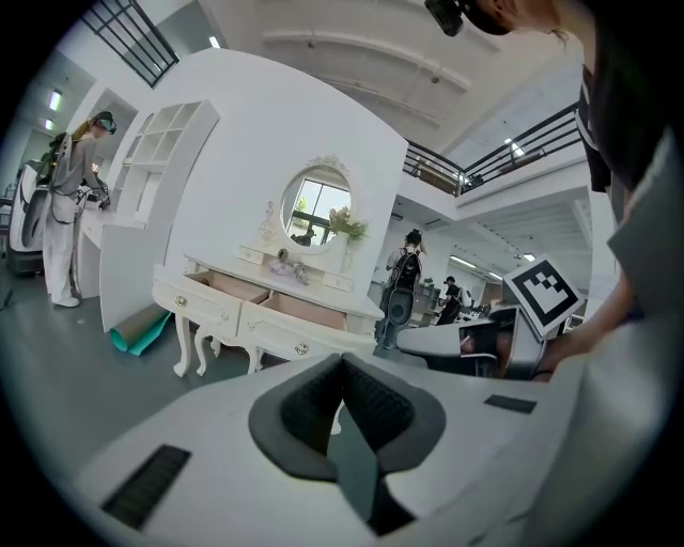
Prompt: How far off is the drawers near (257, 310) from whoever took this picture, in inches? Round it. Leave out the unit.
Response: 16

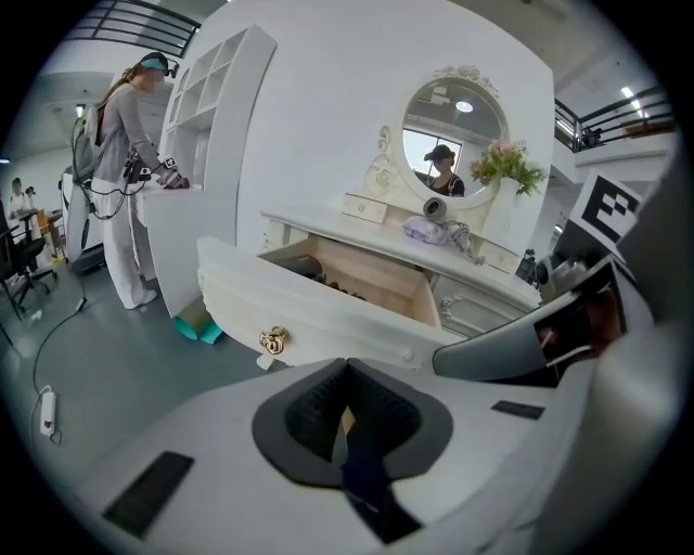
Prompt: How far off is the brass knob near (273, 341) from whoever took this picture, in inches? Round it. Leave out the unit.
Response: 6

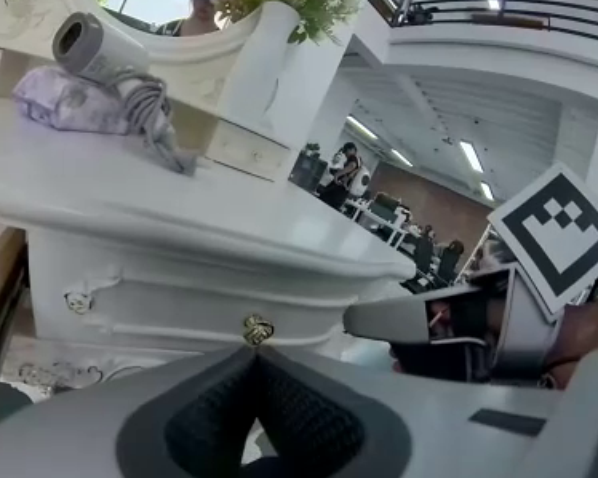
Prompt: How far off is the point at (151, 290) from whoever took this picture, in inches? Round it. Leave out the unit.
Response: 7

